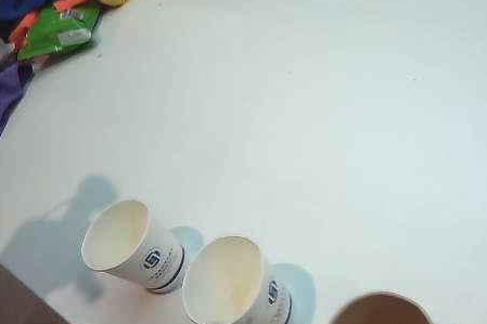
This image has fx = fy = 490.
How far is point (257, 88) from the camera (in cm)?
64.3
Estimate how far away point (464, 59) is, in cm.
53.1
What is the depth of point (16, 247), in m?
0.648
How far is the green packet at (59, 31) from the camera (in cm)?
87.7
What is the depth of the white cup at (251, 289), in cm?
41.3
